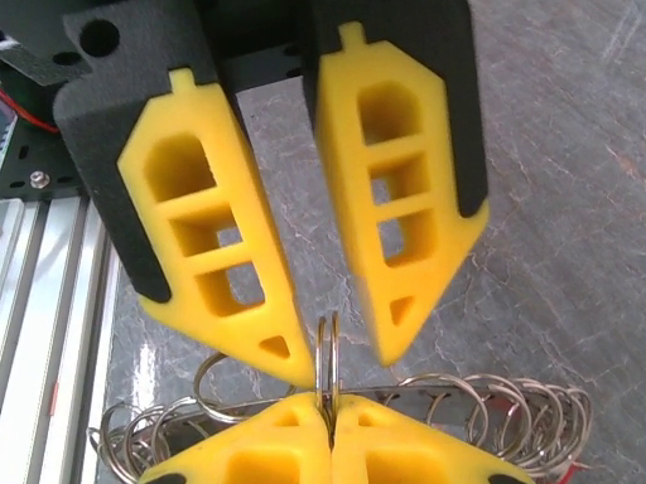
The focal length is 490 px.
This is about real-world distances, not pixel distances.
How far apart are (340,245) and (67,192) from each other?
21.1 centimetres

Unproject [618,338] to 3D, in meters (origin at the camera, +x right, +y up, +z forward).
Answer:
(0.185, -0.060, 0.302)

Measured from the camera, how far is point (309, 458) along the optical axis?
2.70 inches

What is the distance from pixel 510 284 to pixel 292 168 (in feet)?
0.61

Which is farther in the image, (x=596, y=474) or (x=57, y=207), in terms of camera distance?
(x=57, y=207)

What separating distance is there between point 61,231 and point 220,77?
323 mm

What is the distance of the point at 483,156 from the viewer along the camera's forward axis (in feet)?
0.30

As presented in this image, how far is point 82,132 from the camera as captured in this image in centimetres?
8.1

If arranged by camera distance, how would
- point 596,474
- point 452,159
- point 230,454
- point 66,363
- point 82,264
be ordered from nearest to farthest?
point 230,454 < point 452,159 < point 596,474 < point 66,363 < point 82,264

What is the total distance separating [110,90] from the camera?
0.08m

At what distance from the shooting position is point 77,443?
28.0cm

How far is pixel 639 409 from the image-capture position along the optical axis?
0.28 meters

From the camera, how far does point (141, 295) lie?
0.09 m

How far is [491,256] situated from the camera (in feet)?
1.11

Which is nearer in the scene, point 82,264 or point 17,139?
point 82,264

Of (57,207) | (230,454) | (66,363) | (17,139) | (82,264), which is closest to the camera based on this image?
(230,454)

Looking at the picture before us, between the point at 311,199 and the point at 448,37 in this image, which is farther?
the point at 311,199

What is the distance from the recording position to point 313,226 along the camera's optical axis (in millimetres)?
358

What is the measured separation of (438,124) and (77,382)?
0.29 metres

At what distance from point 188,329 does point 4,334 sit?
0.29m

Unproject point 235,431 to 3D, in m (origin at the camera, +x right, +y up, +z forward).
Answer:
(-0.013, -0.029, 0.077)

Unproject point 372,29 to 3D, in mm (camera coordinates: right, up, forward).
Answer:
(8, 36, 82)

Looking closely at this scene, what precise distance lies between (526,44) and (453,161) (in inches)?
18.42
